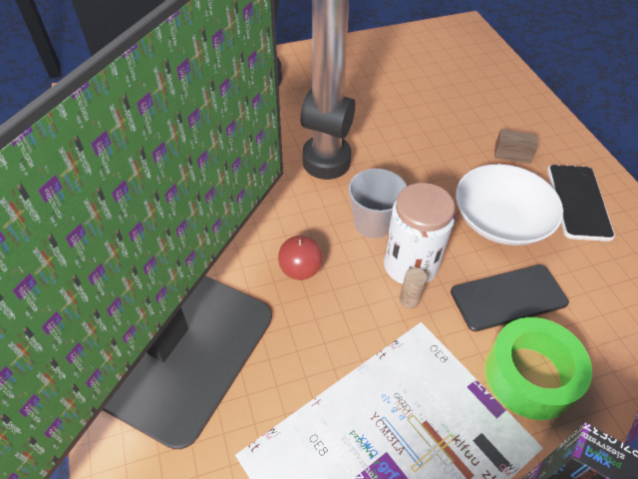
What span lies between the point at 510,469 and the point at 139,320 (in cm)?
45.4

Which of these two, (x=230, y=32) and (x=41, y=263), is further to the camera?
(x=230, y=32)

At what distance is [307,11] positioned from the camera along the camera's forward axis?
8.993 ft

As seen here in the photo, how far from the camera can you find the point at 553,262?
81.6 cm

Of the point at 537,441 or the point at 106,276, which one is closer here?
the point at 106,276

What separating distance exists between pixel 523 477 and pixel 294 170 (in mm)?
566

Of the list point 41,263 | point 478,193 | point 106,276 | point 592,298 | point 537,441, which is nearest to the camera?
point 41,263

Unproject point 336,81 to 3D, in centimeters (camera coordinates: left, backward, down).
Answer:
(-2.5, -77.9, -22.5)

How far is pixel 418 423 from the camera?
0.665 meters

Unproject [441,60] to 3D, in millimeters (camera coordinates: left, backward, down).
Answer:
(-253, -1131, -370)

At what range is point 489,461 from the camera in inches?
25.12

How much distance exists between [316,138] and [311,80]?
26.2 cm

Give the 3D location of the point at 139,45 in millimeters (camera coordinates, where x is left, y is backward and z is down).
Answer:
(142, -431, -153)

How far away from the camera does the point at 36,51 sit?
2.500 metres

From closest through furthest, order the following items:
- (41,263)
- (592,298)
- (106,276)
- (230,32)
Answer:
(41,263) < (106,276) < (230,32) < (592,298)

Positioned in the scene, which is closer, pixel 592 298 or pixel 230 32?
pixel 230 32

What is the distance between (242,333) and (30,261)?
13.88 inches

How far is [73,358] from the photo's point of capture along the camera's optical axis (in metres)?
0.503

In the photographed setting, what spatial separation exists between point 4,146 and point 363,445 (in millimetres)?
494

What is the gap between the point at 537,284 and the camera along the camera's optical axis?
2.564ft

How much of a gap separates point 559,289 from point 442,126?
378mm

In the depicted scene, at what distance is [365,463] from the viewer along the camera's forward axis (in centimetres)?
63.5

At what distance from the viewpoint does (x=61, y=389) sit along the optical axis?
1.654 feet
